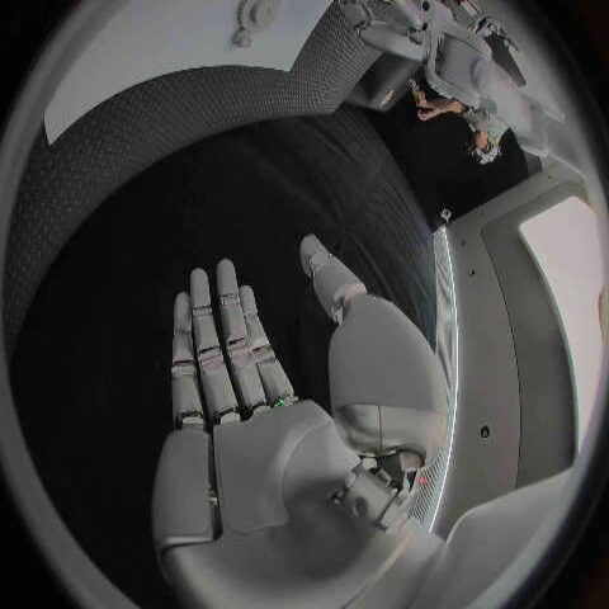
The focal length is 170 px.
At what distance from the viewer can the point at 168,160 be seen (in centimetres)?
18.5
